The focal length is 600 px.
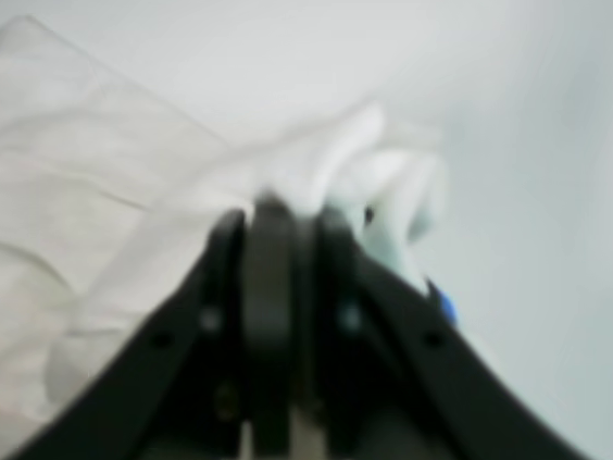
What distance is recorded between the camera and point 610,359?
27.7 cm

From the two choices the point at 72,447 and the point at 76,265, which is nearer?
the point at 72,447

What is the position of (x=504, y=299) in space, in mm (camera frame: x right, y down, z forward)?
(98, 35, 294)

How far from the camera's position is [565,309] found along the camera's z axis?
0.29 meters

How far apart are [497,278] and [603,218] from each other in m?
0.06

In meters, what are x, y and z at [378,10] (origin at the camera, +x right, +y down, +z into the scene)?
(0.043, -0.129, 0.368)

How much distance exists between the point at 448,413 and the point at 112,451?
3.8cm

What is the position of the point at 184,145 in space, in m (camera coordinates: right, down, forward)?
(-0.071, -0.048, 0.352)

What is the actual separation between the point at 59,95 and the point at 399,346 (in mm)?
351

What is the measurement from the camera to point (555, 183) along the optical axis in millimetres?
313

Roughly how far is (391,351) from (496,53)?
0.991 ft

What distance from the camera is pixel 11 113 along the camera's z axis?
37.1cm

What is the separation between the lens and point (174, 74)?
37.1cm

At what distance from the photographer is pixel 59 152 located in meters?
0.36

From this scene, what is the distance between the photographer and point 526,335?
28.6 centimetres

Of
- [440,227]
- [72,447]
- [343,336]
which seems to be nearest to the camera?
[72,447]

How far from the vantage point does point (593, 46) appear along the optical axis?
0.34 meters

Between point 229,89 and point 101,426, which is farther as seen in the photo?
point 229,89

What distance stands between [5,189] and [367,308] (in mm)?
317

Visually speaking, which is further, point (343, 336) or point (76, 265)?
point (76, 265)

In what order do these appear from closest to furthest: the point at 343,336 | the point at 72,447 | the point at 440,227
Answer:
1. the point at 72,447
2. the point at 343,336
3. the point at 440,227

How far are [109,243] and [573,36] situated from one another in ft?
0.93

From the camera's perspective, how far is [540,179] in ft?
1.03
